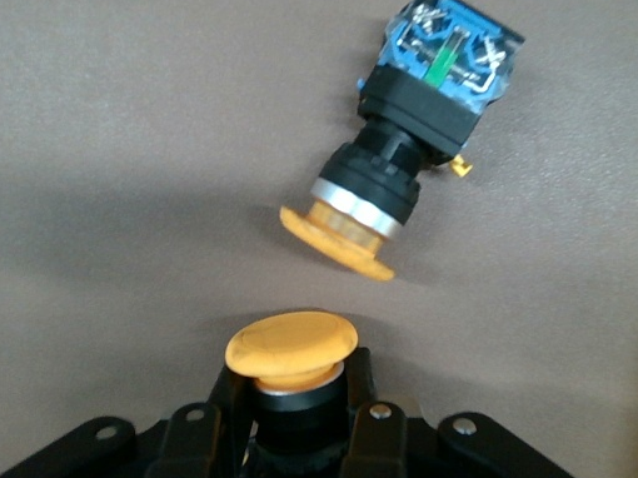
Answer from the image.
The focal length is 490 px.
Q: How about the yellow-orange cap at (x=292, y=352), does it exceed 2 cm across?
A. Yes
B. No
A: A
